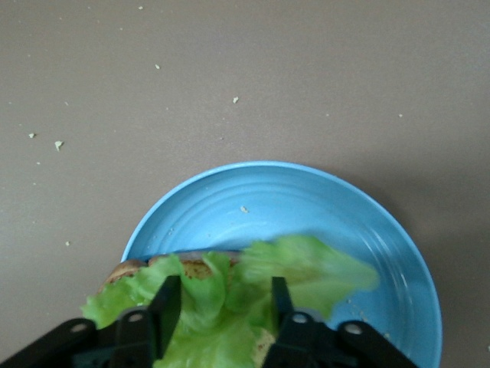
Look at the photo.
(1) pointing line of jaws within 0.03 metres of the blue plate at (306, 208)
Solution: Nope
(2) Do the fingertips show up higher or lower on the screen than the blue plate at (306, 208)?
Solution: The fingertips are lower in the picture.
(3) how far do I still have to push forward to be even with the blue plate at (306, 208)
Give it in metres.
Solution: 0.027 metres forward.
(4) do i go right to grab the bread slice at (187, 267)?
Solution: Nope
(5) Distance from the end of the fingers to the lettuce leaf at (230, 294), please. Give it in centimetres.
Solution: I estimate 0.8 centimetres.
